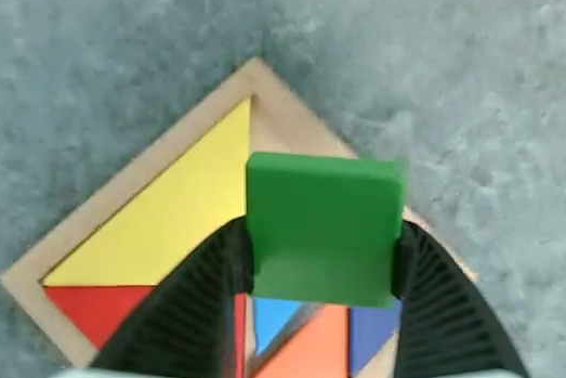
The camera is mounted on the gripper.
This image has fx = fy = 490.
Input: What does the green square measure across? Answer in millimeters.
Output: About 36 millimeters.
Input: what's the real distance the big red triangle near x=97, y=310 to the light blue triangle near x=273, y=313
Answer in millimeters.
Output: About 59 millimeters.
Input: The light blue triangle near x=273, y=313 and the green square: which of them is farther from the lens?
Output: The light blue triangle.
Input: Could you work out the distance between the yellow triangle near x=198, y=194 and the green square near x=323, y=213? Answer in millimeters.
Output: About 78 millimeters.
